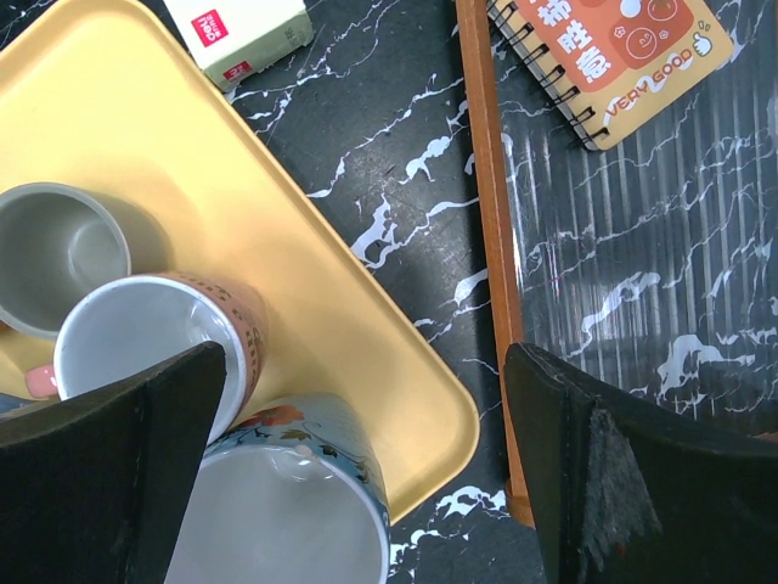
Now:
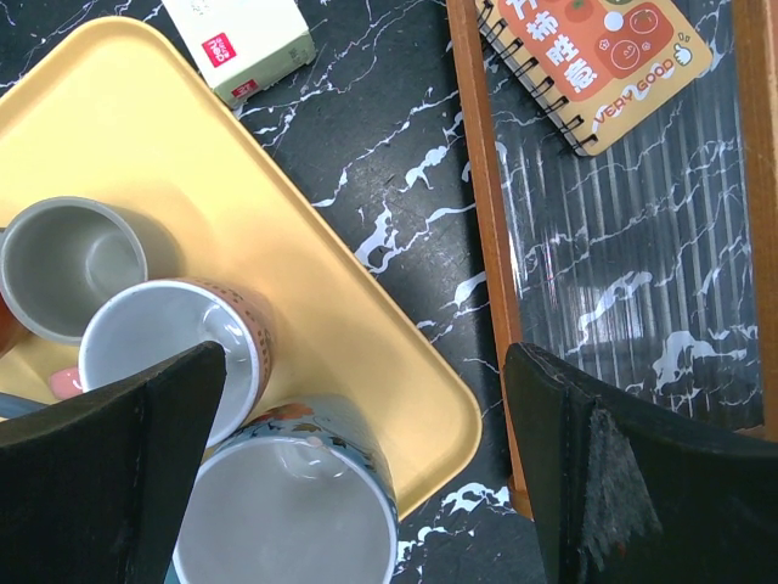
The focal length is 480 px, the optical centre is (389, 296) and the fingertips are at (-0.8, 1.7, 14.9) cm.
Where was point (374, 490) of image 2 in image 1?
[365, 500]
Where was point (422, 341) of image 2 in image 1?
[419, 340]
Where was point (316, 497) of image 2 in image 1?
[306, 502]
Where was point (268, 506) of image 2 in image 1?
[256, 511]
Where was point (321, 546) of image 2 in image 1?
[310, 554]
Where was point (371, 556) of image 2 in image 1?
[361, 562]
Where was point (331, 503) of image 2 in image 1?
[321, 508]
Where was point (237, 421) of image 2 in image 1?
[224, 424]
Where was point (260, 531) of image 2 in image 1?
[248, 538]
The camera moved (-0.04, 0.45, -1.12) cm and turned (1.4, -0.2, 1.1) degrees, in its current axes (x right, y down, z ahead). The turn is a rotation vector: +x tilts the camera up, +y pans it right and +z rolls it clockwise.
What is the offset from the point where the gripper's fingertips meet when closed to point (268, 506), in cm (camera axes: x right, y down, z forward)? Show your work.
Match in image 1: (256, 511)
Lens distortion: small
Without the rotation = (256, 511) rotated by (-1.4, 0.2, -1.1) degrees = (261, 528)
Parallax in y = 528 - 506 = 22 px
Pixels from centre = 528 - 296 = 232 px
Depth = (focal length × move down - pixels from centre × move ahead) / parallax = (480 × 0.45 - 232 × (-1.12)) / 22 = (216 - (-259.84)) / 22 = 475.84 / 22 = 21.6 cm
Right of the camera = (x - centre x) × depth / focal length = (268 - 389) × 21.6 / 480 = -5.4 cm
Down from the camera = (y - centre y) × depth / focal length = (506 - 296) × 21.6 / 480 = 9.4 cm
Offset = (right, down, depth) - fingertips = (-5.4, 9.4, 21.6) - (-0.8, 1.7, 14.9) = (-4.6, 7.7, 6.7) cm
Is that point where the fingertips would close? no
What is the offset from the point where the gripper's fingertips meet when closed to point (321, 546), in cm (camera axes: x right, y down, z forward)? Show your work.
Match in image 1: (310, 554)
Lens distortion: small
Without the rotation = (310, 554) rotated by (-1.4, 0.2, -1.1) degrees = (316, 571)
Parallax in y = 571 - 546 = 25 px
Pixels from centre = 571 - 296 = 275 px
Depth = (focal length × move down - pixels from centre × move ahead) / parallax = (480 × 0.45 - 275 × (-1.12)) / 25 = (216 - (-308)) / 25 = 524 / 25 = 21.0 cm
Right of the camera ≈ -3.0 cm
Down from the camera ≈ 11.1 cm
Offset = (right, down, depth) - fingertips = (-3.0, 11.1, 21.0) - (-0.8, 1.7, 14.9) = (-2.2, 9.4, 6.1) cm
Is that point where the fingertips would close? no
